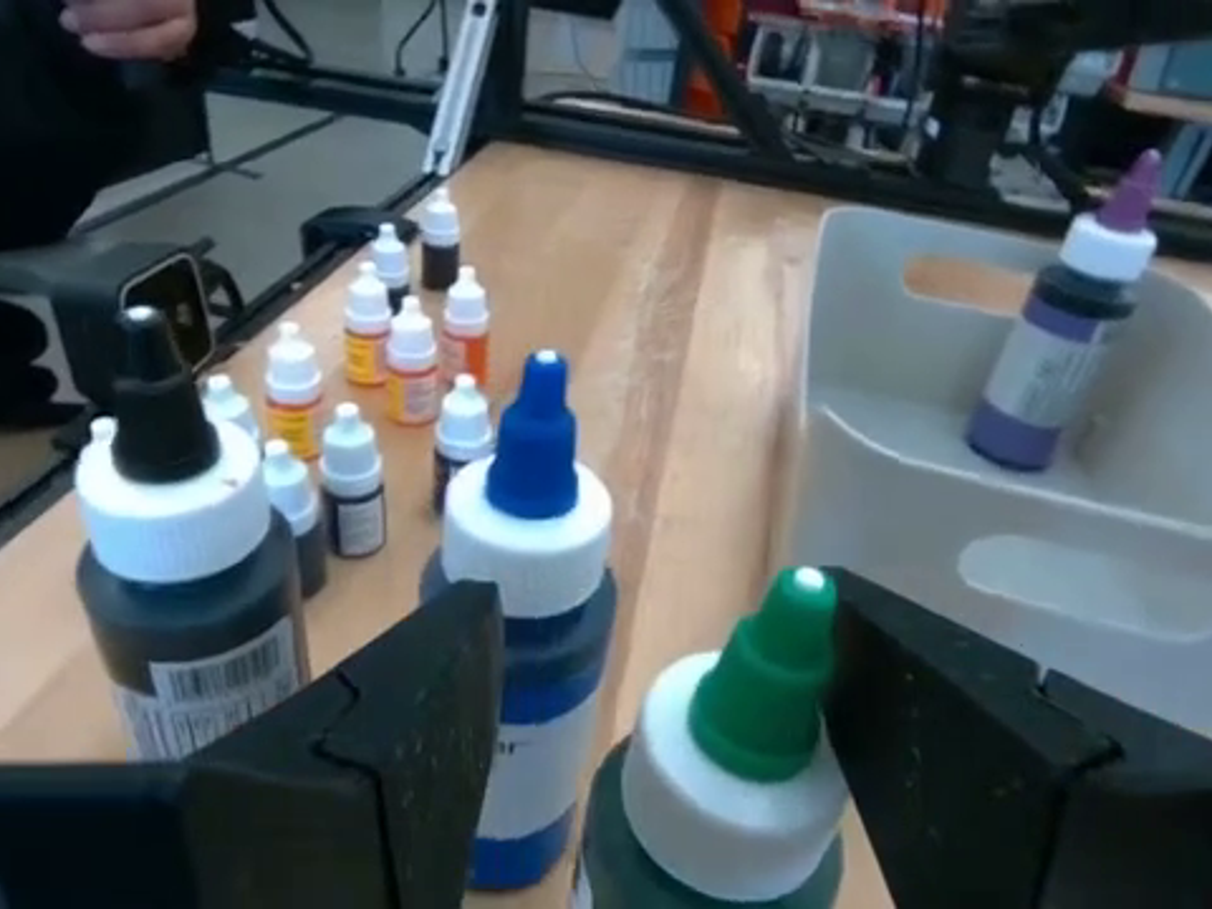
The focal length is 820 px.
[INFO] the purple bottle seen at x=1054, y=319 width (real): 3.3 centimetres
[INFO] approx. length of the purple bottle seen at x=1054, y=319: 12.0 centimetres
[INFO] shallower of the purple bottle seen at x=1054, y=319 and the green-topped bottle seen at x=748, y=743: the green-topped bottle
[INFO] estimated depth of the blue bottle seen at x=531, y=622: 13.1 centimetres
